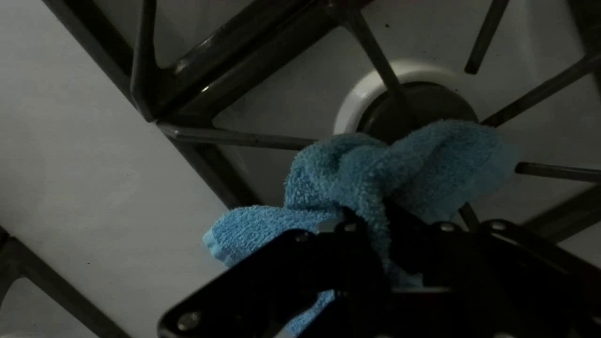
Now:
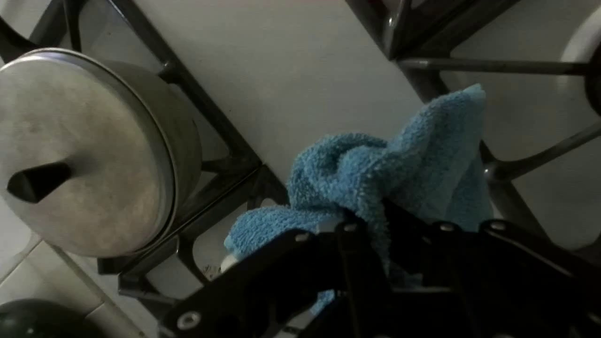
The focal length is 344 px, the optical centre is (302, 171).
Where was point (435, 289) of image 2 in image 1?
on the gripper
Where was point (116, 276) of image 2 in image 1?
out of view
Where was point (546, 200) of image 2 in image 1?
hidden
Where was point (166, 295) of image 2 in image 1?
out of view
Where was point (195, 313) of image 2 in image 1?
on the gripper
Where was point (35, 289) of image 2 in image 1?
out of view
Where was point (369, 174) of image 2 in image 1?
moved
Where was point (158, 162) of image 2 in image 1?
out of view
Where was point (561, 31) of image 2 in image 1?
[325, 107]
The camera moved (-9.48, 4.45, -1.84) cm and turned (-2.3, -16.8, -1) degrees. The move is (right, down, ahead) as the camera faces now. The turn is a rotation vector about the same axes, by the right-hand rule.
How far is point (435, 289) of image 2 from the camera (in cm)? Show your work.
Same point in image 1: it moves with the camera, so can't triangulate
Depth by eye ≈ 9.4 cm
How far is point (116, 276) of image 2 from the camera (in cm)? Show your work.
Same point in image 1: out of view, so can't triangulate
Depth by eye ≈ 44.6 cm
